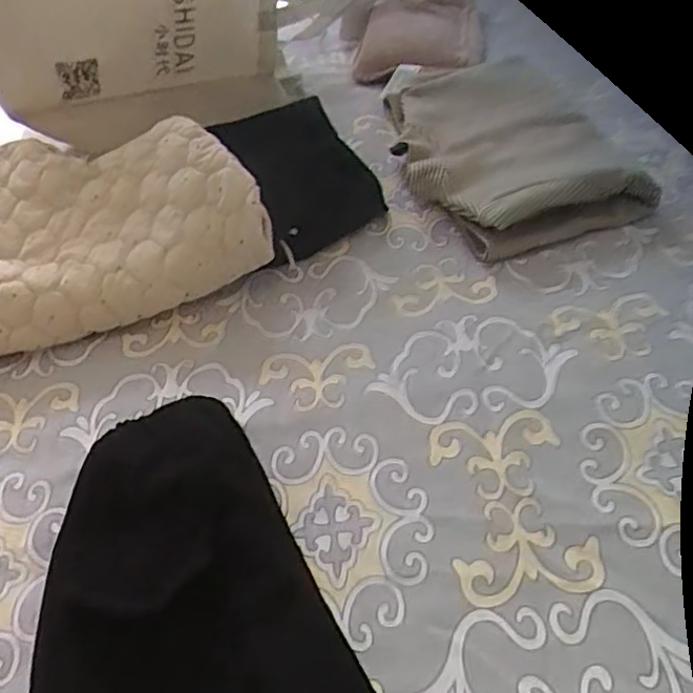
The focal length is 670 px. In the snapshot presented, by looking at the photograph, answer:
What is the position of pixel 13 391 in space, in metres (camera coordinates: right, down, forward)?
(-0.319, 0.043, 0.637)

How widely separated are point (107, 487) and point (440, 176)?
1.579 ft

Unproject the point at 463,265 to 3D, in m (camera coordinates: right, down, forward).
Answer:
(0.122, -0.085, 0.696)

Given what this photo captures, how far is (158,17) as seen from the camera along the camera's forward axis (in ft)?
2.751

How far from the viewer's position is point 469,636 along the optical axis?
0.455m

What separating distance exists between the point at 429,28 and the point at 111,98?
460 millimetres

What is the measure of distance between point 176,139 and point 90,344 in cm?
22.9

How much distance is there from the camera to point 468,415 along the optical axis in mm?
570

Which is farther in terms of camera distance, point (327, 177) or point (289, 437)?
point (327, 177)

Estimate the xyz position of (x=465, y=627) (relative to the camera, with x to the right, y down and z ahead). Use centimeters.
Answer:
(8.2, 19.4, 45.9)

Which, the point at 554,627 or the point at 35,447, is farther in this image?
the point at 35,447

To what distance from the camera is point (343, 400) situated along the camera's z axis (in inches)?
23.33

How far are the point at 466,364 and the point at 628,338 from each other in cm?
14.8

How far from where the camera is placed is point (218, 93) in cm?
89.5

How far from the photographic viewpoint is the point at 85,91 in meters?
0.795

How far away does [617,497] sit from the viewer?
508mm

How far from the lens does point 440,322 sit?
2.126 feet

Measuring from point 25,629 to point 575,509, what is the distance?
1.374 feet

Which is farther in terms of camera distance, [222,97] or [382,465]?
[222,97]

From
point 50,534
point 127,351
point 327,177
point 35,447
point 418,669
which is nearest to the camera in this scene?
point 418,669

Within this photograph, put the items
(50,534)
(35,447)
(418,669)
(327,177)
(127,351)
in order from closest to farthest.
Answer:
(418,669), (50,534), (35,447), (127,351), (327,177)

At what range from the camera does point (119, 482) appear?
483mm

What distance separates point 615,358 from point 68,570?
47.0cm
